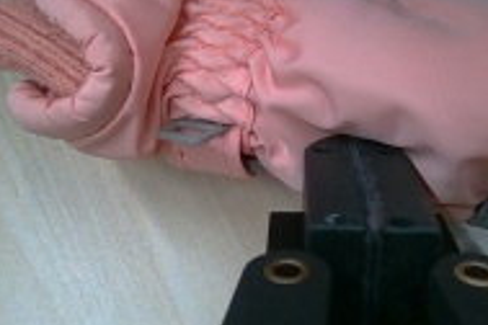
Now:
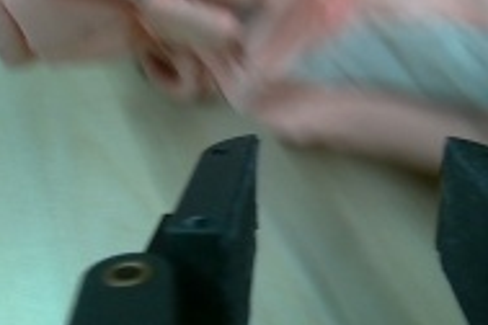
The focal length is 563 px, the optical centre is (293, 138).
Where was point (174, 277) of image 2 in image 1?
on the gripper
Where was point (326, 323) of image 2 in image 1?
out of view
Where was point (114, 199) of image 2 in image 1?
[16, 314]
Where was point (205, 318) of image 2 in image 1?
on the gripper
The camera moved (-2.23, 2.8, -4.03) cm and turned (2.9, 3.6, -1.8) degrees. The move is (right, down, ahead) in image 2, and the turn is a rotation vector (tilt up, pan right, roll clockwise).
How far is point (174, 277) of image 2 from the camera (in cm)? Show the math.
Match in image 1: it moves with the camera, so can't triangulate
Depth ≈ 7.2 cm
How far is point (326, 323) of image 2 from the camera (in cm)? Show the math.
Match in image 1: out of view, so can't triangulate
Depth ≈ 14.2 cm
